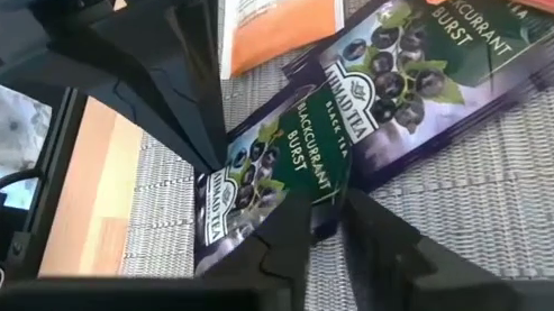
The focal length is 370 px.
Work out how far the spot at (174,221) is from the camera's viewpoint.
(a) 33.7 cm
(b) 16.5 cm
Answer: b
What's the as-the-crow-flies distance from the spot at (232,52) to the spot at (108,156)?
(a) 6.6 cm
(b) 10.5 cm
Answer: b
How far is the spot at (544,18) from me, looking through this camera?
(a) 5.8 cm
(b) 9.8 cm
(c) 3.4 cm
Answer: b
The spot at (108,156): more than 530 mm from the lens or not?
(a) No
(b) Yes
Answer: a
